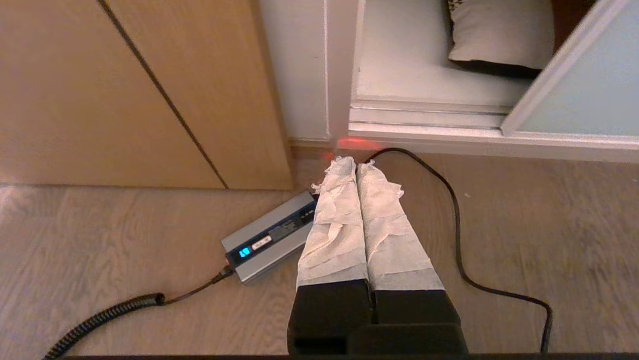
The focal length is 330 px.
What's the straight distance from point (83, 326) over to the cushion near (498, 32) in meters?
1.080
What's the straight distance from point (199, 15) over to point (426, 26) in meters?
0.747
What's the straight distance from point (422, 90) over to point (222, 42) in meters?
0.572
